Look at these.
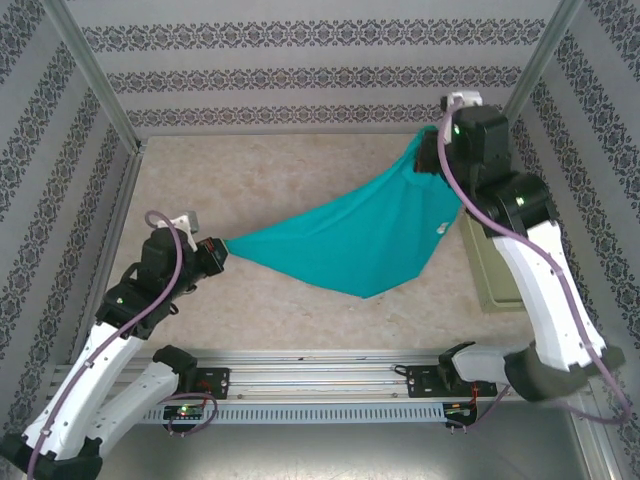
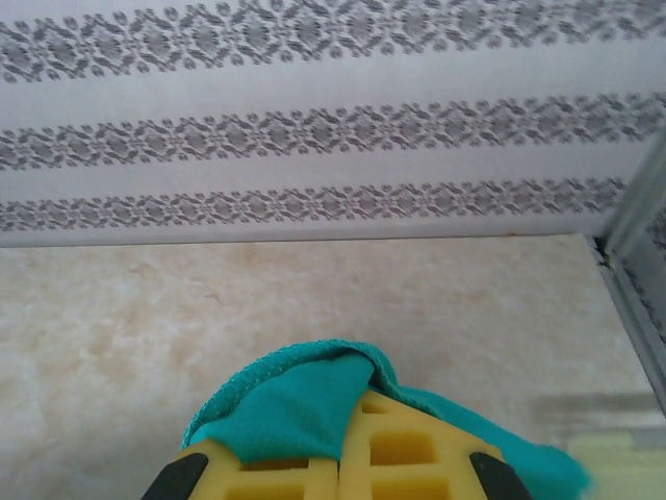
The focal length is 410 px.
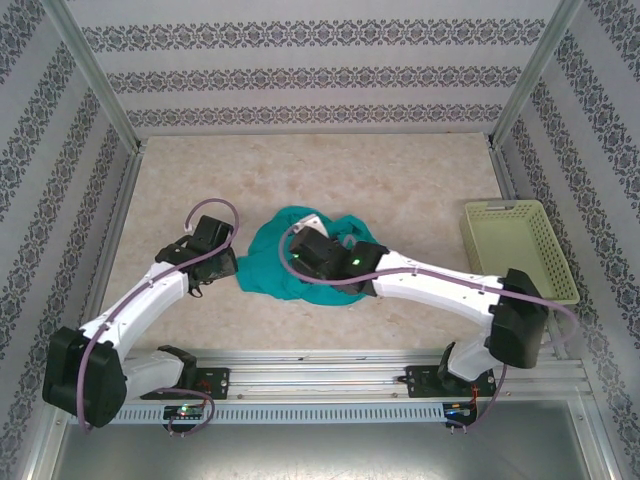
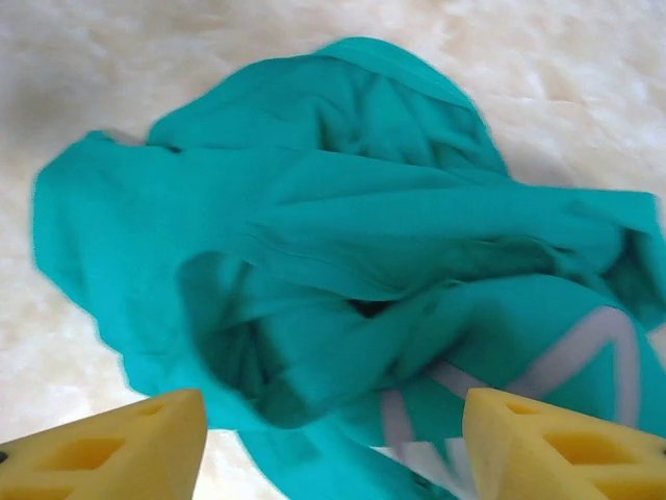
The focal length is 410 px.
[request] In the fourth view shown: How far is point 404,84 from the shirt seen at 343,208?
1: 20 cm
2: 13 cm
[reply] 2
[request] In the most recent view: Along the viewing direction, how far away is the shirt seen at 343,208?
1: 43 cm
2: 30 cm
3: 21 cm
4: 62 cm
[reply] 3
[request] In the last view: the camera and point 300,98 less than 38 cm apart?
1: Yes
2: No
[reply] 1
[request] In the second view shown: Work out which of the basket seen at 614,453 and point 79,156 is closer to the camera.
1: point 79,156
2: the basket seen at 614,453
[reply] 2
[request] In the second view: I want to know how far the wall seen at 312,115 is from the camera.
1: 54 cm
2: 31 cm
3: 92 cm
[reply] 1
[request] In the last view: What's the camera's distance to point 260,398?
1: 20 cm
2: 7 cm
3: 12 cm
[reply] 1
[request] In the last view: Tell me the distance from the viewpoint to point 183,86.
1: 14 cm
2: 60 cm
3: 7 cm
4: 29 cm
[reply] 4
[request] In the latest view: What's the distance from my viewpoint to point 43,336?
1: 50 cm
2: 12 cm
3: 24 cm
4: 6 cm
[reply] 3
